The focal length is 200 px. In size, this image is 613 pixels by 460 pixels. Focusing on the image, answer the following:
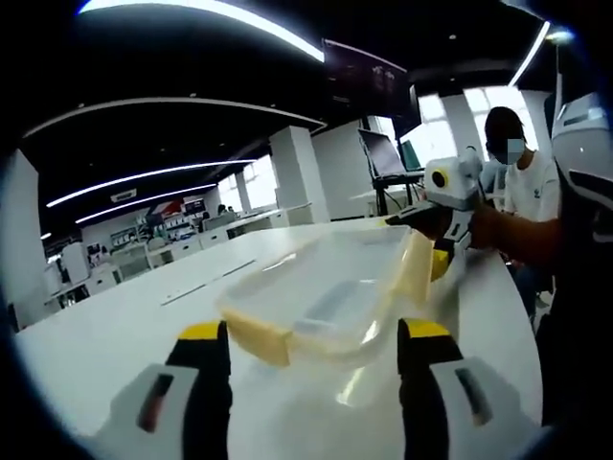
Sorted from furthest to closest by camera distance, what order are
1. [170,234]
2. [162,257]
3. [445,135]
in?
[170,234] > [445,135] > [162,257]

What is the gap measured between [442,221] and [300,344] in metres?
0.261

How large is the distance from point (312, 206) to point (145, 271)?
3.534 meters

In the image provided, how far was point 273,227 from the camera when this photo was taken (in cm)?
310.8

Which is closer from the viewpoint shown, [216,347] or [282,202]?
[216,347]

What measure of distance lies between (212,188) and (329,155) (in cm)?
376.0

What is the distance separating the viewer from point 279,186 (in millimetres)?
4713

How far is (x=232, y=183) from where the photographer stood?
574.2 centimetres

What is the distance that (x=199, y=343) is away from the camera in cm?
7.2

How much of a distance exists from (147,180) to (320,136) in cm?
521.3

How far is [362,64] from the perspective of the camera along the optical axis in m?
0.694

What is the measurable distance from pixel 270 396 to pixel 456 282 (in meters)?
0.243

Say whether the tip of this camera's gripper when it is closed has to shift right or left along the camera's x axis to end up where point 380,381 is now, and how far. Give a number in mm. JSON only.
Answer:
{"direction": "right", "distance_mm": 55}

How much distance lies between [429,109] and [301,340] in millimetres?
5083

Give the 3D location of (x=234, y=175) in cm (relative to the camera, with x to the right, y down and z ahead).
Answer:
(-236.1, -162.1, 570.6)

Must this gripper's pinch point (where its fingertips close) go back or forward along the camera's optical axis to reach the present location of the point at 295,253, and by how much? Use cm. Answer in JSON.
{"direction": "forward", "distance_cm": 11.9}

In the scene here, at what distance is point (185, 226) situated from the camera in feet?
17.088

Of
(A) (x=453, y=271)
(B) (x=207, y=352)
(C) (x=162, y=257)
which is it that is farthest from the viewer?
(C) (x=162, y=257)

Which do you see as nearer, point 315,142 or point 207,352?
point 207,352

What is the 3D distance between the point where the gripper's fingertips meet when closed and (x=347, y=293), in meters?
0.157

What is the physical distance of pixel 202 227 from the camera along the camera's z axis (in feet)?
13.305

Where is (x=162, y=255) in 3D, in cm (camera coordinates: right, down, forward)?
(-189.3, 33.5, 203.7)

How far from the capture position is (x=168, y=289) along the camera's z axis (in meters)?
0.432

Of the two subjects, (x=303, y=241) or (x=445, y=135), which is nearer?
(x=303, y=241)

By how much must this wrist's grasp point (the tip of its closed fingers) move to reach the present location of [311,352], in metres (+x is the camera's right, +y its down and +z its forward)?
(0.003, 0.008, -0.040)

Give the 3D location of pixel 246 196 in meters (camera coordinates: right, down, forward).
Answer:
(-1.939, -0.958, 5.774)

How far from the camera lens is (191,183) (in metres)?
5.600
